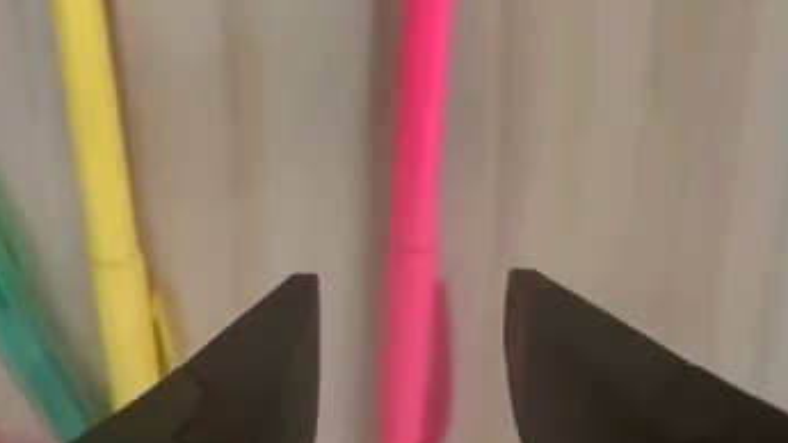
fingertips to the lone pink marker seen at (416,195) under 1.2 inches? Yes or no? No
